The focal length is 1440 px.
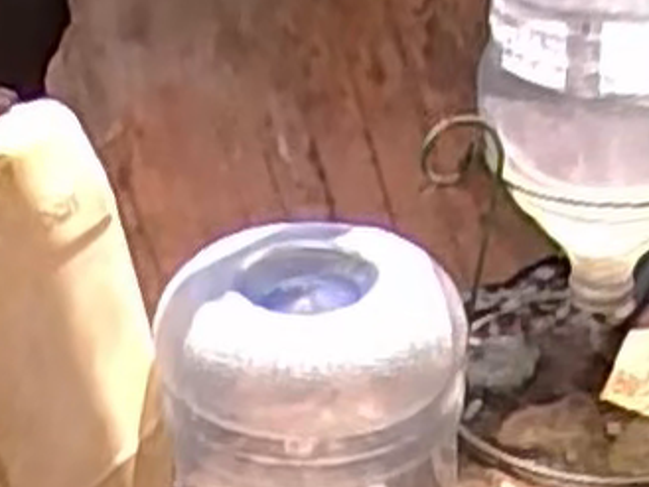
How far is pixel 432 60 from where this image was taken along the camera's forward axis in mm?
1453

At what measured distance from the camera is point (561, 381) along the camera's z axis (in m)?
1.46

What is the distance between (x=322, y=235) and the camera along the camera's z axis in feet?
4.07

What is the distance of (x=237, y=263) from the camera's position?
1.24 m

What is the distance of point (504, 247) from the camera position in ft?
5.31

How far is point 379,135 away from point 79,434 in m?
0.51

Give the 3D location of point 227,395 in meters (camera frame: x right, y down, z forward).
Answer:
(-0.079, 0.124, 1.165)

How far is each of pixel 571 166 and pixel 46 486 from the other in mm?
505

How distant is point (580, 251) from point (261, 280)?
301 mm

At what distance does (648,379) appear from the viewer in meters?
1.44

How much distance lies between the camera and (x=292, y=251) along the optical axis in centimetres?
122.9

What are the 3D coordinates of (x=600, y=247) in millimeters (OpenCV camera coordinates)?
(247, 4, 1289)

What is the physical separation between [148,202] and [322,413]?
302 mm

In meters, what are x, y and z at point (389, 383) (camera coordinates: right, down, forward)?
(0.051, 0.111, 1.133)

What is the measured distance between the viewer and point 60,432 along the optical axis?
1106mm

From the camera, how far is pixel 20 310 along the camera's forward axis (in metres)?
1.03

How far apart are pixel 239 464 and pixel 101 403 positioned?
5.20 inches

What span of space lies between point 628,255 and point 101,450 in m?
0.50
